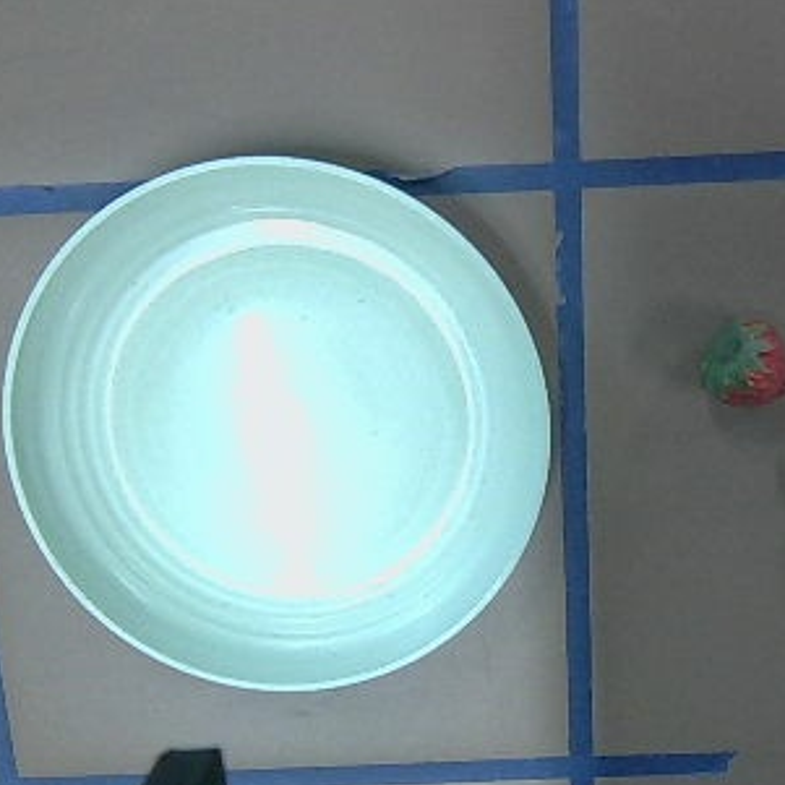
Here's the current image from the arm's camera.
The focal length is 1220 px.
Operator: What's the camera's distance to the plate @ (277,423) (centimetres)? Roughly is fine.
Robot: The plate @ (277,423) sits about 46 cm away.
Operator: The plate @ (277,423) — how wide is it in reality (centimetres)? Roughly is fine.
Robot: Best guess: 20 cm.
